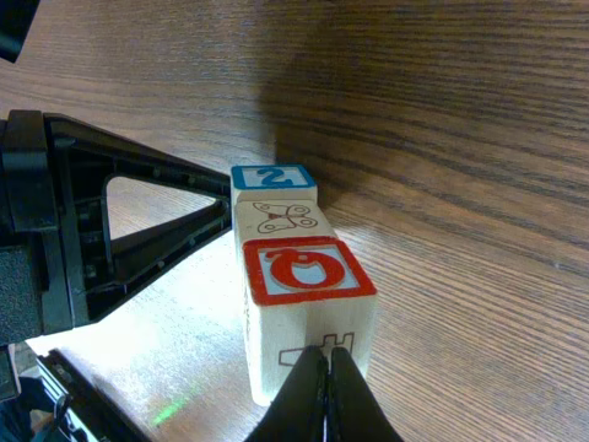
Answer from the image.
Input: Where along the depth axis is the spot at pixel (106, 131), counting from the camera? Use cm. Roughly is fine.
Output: 15 centimetres
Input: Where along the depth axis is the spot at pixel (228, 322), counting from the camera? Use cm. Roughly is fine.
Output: 24 centimetres
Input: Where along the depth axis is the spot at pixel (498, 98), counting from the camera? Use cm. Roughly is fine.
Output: 11 centimetres
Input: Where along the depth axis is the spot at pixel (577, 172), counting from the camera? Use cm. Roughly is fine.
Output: 10 centimetres
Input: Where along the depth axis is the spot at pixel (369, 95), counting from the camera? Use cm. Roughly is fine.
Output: 14 centimetres
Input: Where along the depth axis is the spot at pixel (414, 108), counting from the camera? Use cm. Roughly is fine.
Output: 13 centimetres
